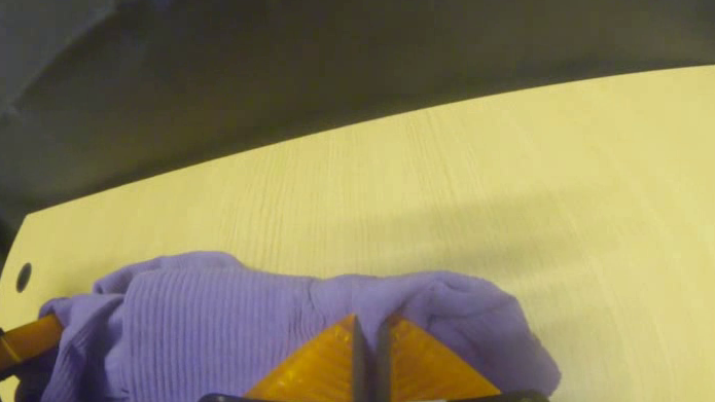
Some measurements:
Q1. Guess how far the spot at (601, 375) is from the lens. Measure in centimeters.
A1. 10.1 cm

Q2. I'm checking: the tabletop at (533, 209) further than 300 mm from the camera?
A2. No

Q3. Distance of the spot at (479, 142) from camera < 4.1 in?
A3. No

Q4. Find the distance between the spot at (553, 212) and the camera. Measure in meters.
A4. 0.172 m

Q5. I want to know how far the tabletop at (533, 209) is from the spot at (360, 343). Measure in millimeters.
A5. 132 mm

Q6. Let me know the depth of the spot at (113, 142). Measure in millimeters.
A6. 295 mm

